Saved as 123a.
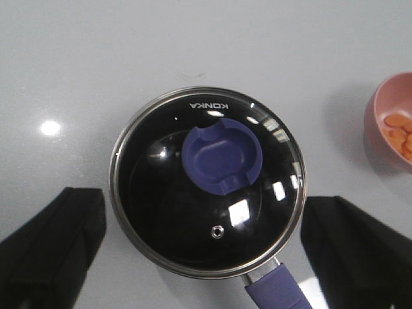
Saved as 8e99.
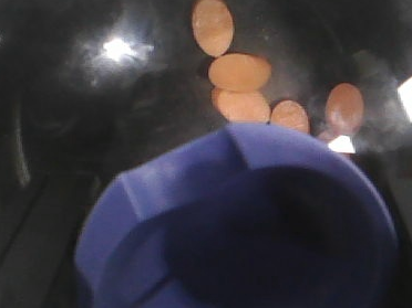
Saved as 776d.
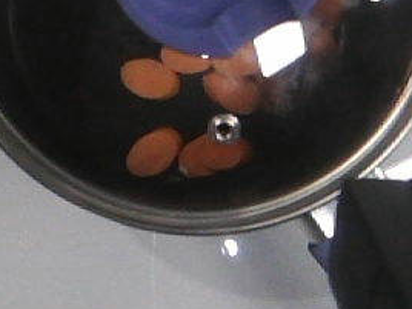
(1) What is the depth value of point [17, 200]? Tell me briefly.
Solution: 0.333 m or so.
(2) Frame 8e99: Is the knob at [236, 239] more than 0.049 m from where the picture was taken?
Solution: yes
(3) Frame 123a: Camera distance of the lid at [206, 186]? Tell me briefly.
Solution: Maybe 0.231 m.
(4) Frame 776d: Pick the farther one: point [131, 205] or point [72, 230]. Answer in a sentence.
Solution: It's point [72, 230].
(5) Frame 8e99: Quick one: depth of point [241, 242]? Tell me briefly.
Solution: Roughly 0.096 m from the viewpoint.
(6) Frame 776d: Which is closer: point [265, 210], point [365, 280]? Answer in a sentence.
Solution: Point [365, 280] is nearer.
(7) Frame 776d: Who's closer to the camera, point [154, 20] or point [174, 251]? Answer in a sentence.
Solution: Point [154, 20] is the nearer one.
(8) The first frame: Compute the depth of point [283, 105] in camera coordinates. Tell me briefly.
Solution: Depth: 0.429 m.
